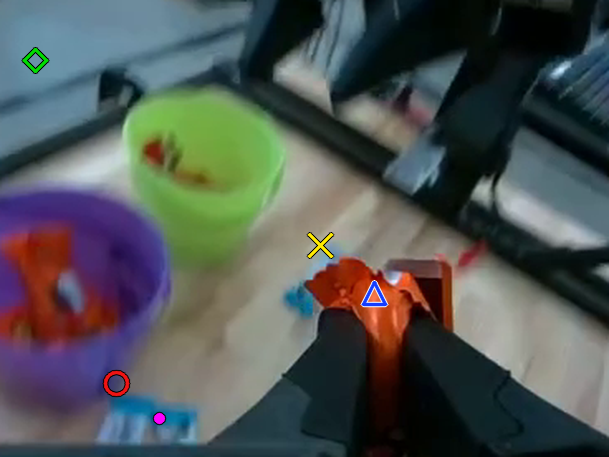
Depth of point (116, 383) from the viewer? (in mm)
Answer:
424 millimetres
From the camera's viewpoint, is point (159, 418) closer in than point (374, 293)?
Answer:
no
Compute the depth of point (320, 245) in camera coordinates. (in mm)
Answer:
609 millimetres
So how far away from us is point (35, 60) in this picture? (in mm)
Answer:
2133 millimetres
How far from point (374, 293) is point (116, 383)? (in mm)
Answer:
380 millimetres
